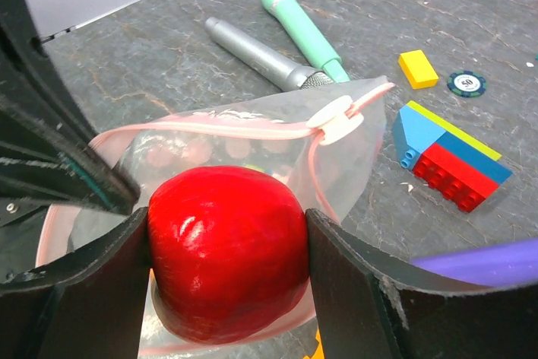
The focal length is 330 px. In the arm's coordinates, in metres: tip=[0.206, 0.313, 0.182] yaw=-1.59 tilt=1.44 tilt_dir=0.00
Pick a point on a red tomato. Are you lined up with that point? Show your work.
Red tomato: at (228, 230)
Going straight down, the gripper lands at: (231, 214)
Gap right in the image ≈ 0.002 m
Gap up in the image ≈ -0.018 m
Image right, in the arm's axes = (cos(yaw), sin(yaw)) = (cos(-1.59), sin(-1.59)) = (-0.019, -1.000)
Image up, in the arm's axes = (-sin(yaw), cos(yaw)) = (1.000, -0.019)
Move = gap right × image right + gap up × image up = 0.002 × (-0.019, -1.000) + (-0.018) × (1.000, -0.019) = (-0.018, -0.002) m
Target = tip + move = (0.206, 0.313) + (-0.018, -0.002) = (0.188, 0.311) m
Length of the move = √((-0.018)² + (-0.002)²) = 0.018 m
Lined up (within 0.02 m)? 0.018 < 0.02, so yes
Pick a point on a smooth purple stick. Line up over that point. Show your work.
Smooth purple stick: at (507, 264)
Going straight down, the gripper lands at: (231, 214)
Gap right in the image ≈ 0.194 m
Gap up in the image ≈ 0.011 m (measured parallel to the ground, though from here the point appears below the landing spot)
Image right, in the arm's axes = (cos(yaw), sin(yaw)) = (cos(-1.59), sin(-1.59)) = (-0.019, -1.000)
Image up, in the arm's axes = (-sin(yaw), cos(yaw)) = (1.000, -0.019)
Move = gap right × image right + gap up × image up = 0.194 × (-0.019, -1.000) + 0.011 × (1.000, -0.019) = (0.007, -0.194) m
Target = tip + move = (0.206, 0.313) + (0.007, -0.194) = (0.213, 0.119) m
Length of the move = √(0.007² + (-0.194)²) = 0.194 m
Already lined up (within 0.02 m)? 0.194 ≥ 0.02, so no
